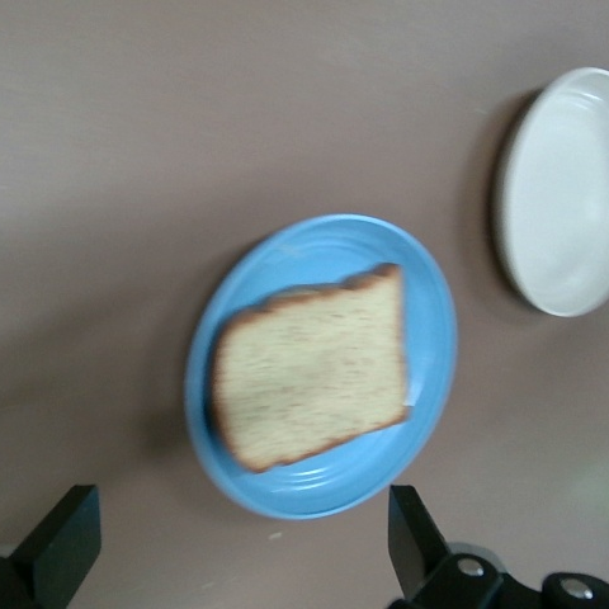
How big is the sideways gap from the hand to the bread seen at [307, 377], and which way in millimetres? right: 29 mm
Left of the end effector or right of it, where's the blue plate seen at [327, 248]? right
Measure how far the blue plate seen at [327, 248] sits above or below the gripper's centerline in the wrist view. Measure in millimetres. up: 88 mm
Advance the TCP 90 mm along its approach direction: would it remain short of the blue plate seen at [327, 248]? yes
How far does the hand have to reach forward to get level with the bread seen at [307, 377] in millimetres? 147 mm
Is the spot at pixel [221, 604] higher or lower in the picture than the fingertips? lower
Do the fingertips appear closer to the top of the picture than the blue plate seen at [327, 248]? no
